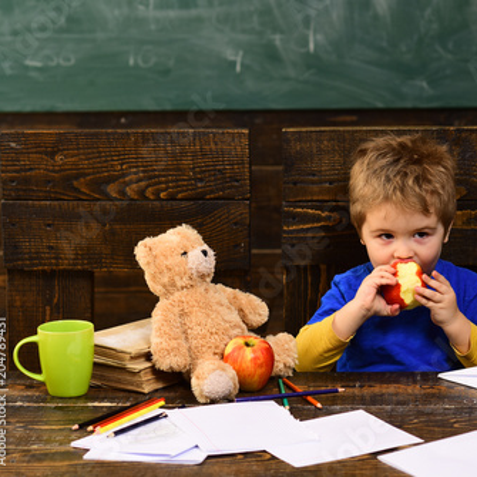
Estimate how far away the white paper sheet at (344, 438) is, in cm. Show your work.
Opposite edges: (266, 450), (422, 440)
Actual size parallel to the image plane ~ 19.6 cm
Size in pixels = sqrt((422 - 266)**2 + (450 - 440)**2) = 156 px
Focal length ~ 1710 px
Distance = focal length * actual size / size in pixels = 1710 * 19.6 / 156 = 214.8 cm
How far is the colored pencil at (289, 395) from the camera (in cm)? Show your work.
Opposite edges: (234, 401), (344, 390)
Actual size parallel to the image plane ~ 14.9 cm
Size in pixels = sqrt((344 - 234)**2 + (401 - 390)**2) = 111 px
Distance = focal length * actual size / size in pixels = 1710 * 14.9 / 111 = 229.5 cm
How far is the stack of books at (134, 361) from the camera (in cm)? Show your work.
Opposite edges: (91, 378), (181, 378)
Actual size parallel to the image plane ~ 12.4 cm
Size in pixels = 181 - 91 = 90 px
Distance = focal length * actual size / size in pixels = 1710 * 12.4 / 90 = 235.6 cm
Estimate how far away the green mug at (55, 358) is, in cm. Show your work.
Opposite edges: (12, 357), (93, 357)
Actual size parallel to the image plane ~ 11.0 cm
Size in pixels = 93 - 12 = 81 px
Distance = focal length * actual size / size in pixels = 1710 * 11.0 / 81 = 232.2 cm
